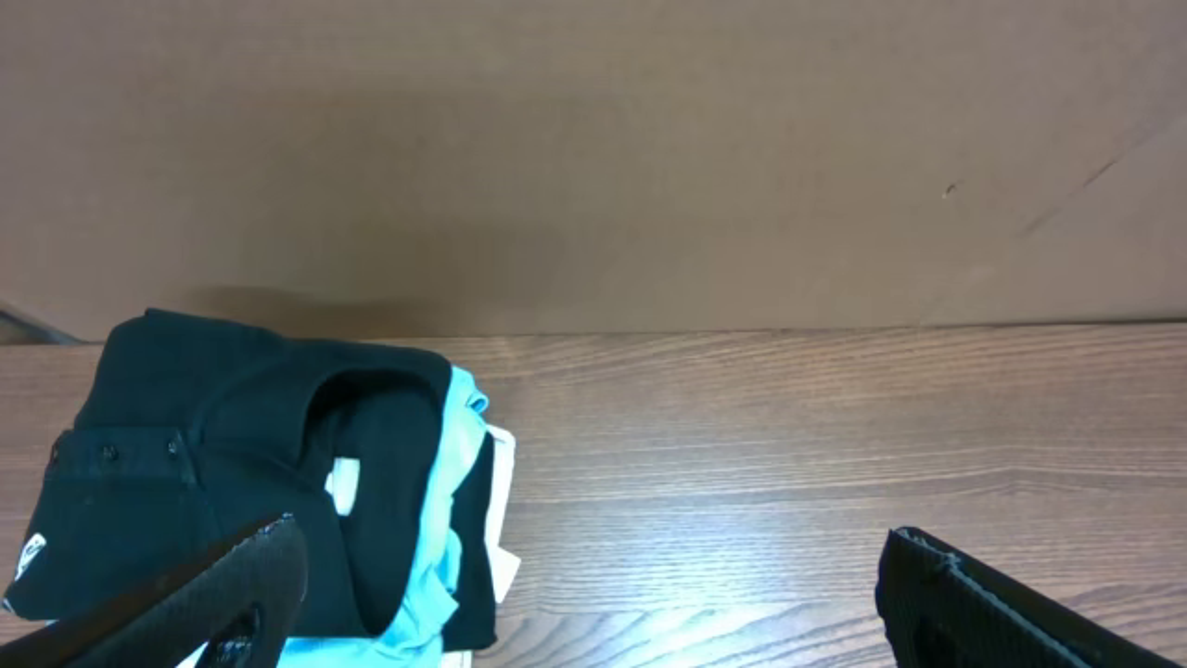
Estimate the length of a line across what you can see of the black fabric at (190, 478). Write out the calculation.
Actual span ≈ 19.8 cm
Endpoints: (52, 458), (417, 513)
Span in pixels = √((417 − 52)² + (513 − 458)²) = 369 px
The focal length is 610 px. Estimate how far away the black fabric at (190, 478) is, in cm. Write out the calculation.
Depth = focal length × actual span ÷ span in pixels = 610 × 19.8 ÷ 369 = 32.7 cm
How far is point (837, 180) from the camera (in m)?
0.400
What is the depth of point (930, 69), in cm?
32.0
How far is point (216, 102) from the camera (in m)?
0.310
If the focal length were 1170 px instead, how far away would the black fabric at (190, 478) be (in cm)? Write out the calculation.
Depth = focal length × actual span ÷ span in pixels = 1170 × 19.8 ÷ 369 = 62.8 cm
